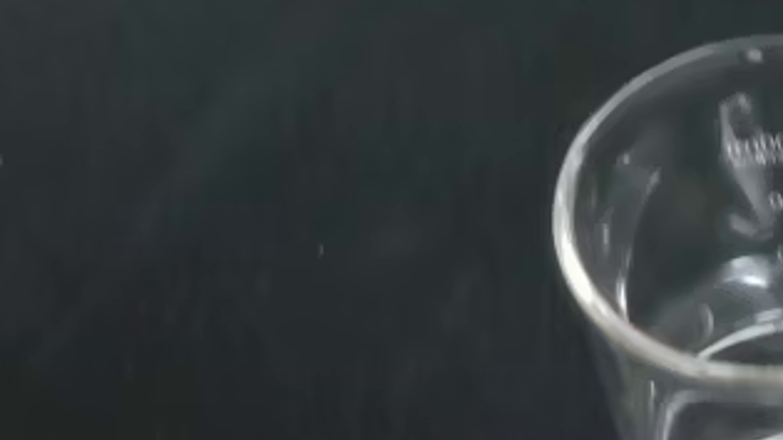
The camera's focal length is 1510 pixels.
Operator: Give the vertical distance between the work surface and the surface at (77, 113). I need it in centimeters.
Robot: 0.0
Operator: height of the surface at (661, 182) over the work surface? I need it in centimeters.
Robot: 8.0
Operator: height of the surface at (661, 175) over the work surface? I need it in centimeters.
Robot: 8.1
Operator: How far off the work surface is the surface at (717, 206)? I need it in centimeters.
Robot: 6.6
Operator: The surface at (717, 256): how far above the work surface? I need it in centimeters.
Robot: 5.4
